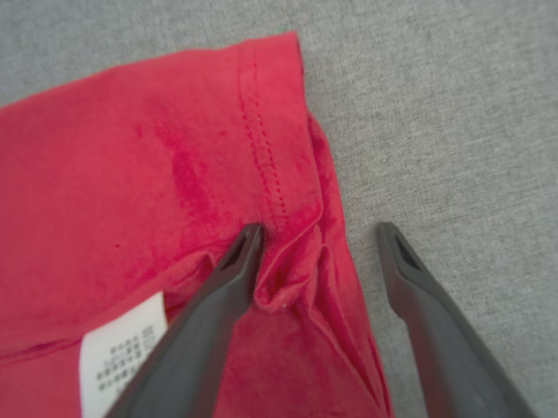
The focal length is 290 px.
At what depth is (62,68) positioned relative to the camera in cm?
11.3

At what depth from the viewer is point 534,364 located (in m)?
0.08

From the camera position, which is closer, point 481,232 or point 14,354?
point 481,232

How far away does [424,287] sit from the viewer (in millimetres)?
70

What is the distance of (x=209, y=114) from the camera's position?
90mm

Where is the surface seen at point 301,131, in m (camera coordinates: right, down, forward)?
(0.007, -0.023, 0.086)

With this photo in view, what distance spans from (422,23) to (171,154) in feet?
0.31

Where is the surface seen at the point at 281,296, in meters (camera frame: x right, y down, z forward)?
(0.001, 0.027, 0.091)

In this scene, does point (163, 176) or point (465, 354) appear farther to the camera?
point (163, 176)

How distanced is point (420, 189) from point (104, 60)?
0.12 metres

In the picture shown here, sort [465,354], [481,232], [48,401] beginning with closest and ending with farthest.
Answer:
[465,354] < [481,232] < [48,401]

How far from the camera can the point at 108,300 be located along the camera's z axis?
0.10 metres

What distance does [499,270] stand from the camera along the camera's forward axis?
0.282ft

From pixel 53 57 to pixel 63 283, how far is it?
85 mm

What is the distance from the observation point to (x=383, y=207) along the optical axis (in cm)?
9.2

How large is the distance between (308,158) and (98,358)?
8.2 cm

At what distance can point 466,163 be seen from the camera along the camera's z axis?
0.290 feet

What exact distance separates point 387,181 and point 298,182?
0.03 meters

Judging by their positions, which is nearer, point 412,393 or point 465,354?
point 465,354

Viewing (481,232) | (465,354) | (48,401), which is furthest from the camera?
(48,401)

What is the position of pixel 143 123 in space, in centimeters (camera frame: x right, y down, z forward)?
(-4.5, -2.9, 10.0)

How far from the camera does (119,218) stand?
4.06 inches

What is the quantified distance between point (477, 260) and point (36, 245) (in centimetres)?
15.2
